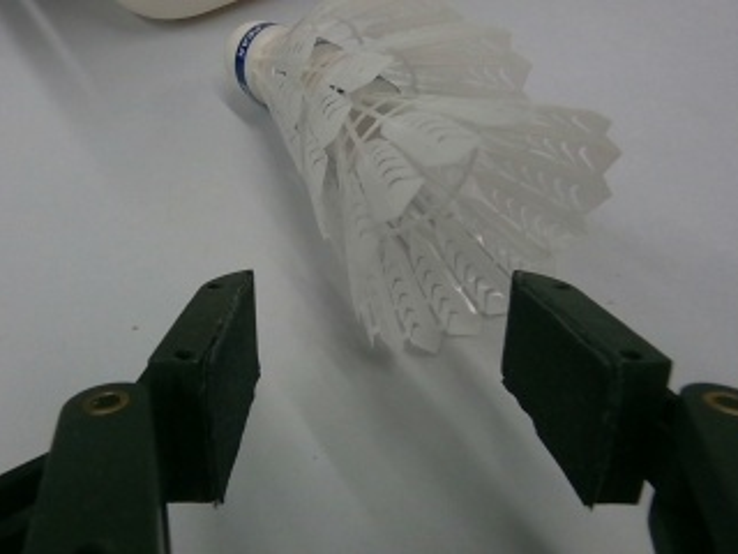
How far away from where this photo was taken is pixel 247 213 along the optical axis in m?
0.151

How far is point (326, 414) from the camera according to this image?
118 millimetres

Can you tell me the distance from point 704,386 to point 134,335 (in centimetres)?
12.1

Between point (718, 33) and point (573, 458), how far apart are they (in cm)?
20.8

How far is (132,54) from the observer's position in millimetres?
197

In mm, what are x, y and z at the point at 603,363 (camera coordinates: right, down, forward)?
(31, 12, 69)

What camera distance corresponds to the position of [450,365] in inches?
4.92

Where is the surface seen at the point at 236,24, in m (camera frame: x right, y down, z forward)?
(-0.056, -0.107, 0.209)

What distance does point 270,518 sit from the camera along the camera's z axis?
10.5 centimetres

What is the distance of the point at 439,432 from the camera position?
0.380 ft

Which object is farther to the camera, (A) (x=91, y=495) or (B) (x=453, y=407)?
(B) (x=453, y=407)

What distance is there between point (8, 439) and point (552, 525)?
12.4cm

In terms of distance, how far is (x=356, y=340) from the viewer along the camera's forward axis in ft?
0.421

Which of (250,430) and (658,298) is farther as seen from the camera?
(658,298)

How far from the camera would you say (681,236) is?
0.148 m

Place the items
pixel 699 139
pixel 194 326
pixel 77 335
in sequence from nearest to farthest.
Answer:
pixel 194 326, pixel 77 335, pixel 699 139

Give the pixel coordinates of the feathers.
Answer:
[427, 162]

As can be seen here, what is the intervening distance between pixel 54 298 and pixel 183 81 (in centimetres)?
9.8
